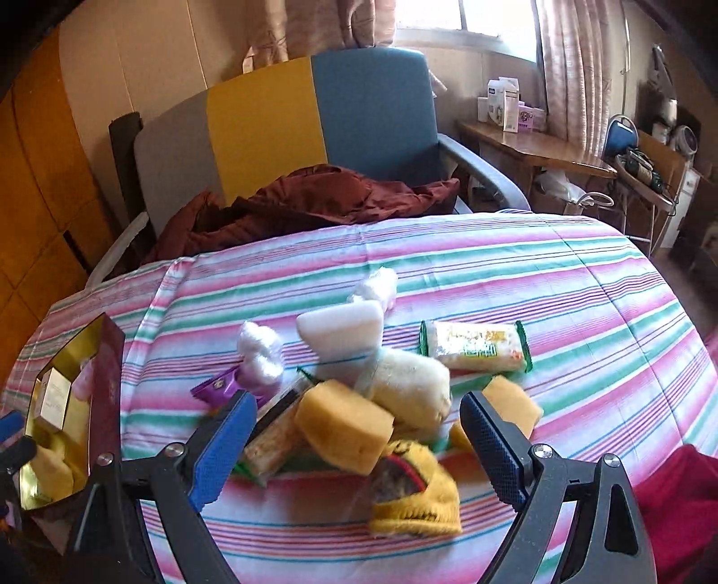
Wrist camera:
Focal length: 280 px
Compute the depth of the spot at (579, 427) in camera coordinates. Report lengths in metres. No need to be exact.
0.18 metres
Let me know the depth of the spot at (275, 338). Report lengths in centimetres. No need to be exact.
26 centimetres
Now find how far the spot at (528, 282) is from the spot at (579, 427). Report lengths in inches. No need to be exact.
8 inches
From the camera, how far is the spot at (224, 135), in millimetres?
696 millimetres
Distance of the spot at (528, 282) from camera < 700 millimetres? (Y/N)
Y
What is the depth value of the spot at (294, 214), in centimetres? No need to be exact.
47 centimetres
